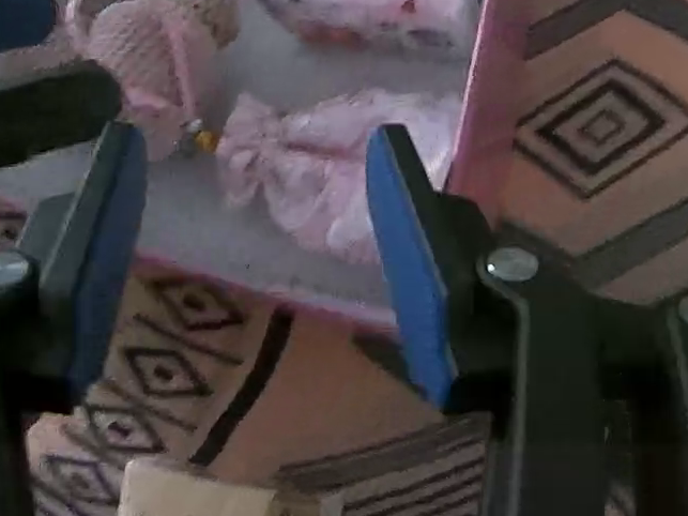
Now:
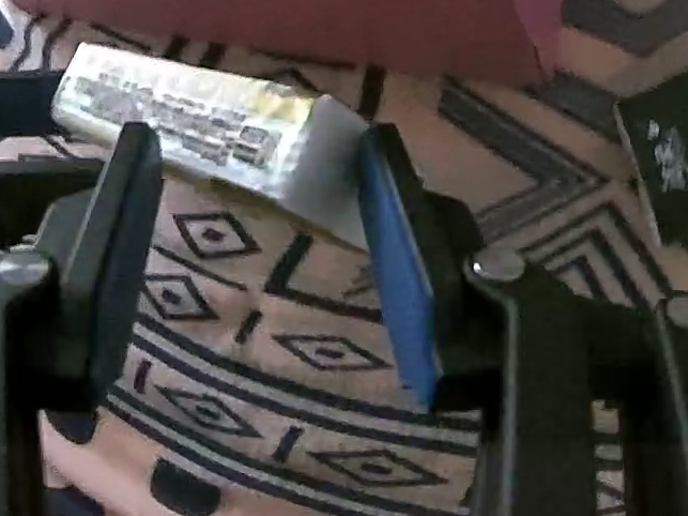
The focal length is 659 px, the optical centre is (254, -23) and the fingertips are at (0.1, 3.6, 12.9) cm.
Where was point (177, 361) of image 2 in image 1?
out of view
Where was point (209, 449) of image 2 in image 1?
out of view
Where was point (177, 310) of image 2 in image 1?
[86, 494]
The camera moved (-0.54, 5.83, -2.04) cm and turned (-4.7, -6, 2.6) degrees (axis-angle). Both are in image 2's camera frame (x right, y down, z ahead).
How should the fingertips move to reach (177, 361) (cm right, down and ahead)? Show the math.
In image 1: out of view, so can't triangulate
Estimated depth: about 22.8 cm
Right of the camera: about -3.1 cm
Down from the camera: about 15.2 cm
Offset = (right, down, depth) - fingertips = (-3.1, 15.2, 22.8) - (0.1, 3.6, 12.9) = (-3.2, 11.6, 9.9) cm
Between the fingers? no
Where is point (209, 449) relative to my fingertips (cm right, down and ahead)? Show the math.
In image 1: out of view, so can't triangulate
Estimated depth: about 20.4 cm
Right of the camera: about -1.7 cm
Down from the camera: about 18.0 cm
Offset = (right, down, depth) - fingertips = (-1.7, 18.0, 20.4) - (0.1, 3.6, 12.9) = (-1.8, 14.4, 7.5) cm
Between the fingers? no
